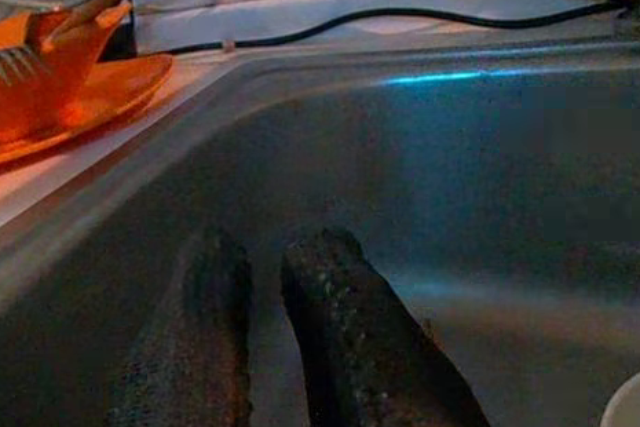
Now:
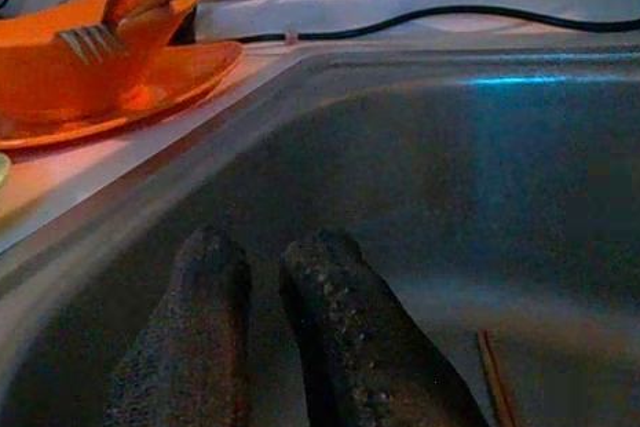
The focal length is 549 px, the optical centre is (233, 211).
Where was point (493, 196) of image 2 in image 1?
[426, 189]
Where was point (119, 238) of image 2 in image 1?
[52, 251]
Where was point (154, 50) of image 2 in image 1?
[86, 66]
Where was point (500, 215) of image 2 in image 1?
[434, 207]
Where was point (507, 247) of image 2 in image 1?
[443, 237]
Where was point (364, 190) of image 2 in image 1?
[303, 191]
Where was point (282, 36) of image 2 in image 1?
[220, 45]
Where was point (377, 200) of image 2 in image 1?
[317, 199]
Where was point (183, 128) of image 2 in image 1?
[121, 140]
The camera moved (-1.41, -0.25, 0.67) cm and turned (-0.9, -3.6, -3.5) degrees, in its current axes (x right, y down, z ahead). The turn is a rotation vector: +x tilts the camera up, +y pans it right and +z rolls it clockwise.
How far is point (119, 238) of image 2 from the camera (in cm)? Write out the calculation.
Same point in image 1: (52, 251)
Lens distortion: small
Without the rotation = (52, 251) rotated by (0.9, 3.6, 3.5) degrees = (88, 232)
Parallax in x = 88 - 119 = -31 px
Pixels from centre = 88 - 233 = -145 px
Depth = (focal length · move right - pixels from centre · move ahead) / parallax = (549 · (-1.41) - (-145) · 0.67) / (-31) = (-774.09 - (-97.15)) / (-31) = -676.94 / (-31) = 21.8 cm
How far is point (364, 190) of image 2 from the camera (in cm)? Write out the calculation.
Same point in image 1: (303, 191)
Lens distortion: small
Without the rotation = (303, 191) rotated by (0.9, 3.6, 3.5) degrees = (340, 188)
Parallax in x = 340 - 364 = -24 px
Pixels from centre = 340 - 233 = 107 px
Depth = (focal length · move right - pixels from centre · move ahead) / parallax = (549 · (-1.41) - 107 · 0.67) / (-24) = (-774.09 - 71.69) / (-24) = -845.78 / (-24) = 35.2 cm
